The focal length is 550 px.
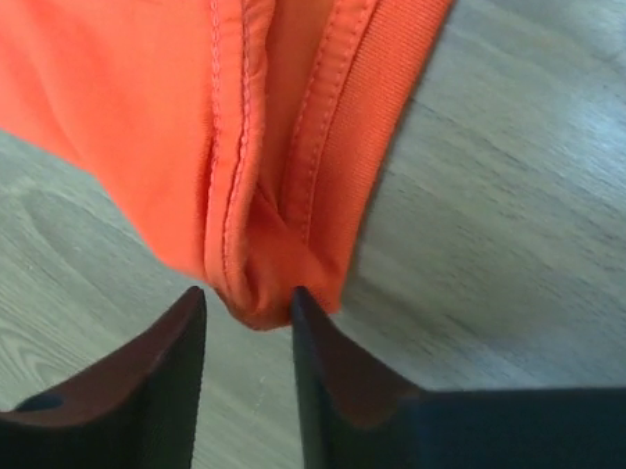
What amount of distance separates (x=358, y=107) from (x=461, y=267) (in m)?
0.054

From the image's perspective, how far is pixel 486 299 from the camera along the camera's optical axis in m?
0.161

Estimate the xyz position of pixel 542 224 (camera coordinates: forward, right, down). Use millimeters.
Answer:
(151, 61, -3)

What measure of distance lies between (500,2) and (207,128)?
8.0 centimetres

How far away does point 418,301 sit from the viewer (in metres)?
0.167

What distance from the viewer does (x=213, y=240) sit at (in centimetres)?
13.9

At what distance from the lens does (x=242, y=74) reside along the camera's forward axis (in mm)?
133

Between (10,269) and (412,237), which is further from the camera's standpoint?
(10,269)

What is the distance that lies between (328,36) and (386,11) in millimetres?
17

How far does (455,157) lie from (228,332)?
0.318ft

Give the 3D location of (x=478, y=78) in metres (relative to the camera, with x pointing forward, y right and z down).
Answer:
(0.146, 0.043, -0.041)

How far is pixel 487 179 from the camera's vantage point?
5.99 inches

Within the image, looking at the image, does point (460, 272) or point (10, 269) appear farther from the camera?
point (10, 269)

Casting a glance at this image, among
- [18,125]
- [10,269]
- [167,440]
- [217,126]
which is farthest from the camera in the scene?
[10,269]

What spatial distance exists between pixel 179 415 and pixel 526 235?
103mm

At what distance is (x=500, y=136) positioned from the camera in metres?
0.148

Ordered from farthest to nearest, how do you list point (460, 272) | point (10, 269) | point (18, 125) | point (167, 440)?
point (10, 269) → point (18, 125) → point (460, 272) → point (167, 440)

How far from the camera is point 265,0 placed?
5.28 inches

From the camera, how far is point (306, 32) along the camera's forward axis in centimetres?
15.0

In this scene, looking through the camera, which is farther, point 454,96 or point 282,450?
point 282,450

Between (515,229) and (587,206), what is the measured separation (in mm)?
18

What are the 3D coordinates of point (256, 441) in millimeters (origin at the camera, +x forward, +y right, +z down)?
(201, -21, 76)

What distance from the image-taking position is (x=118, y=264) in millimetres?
201
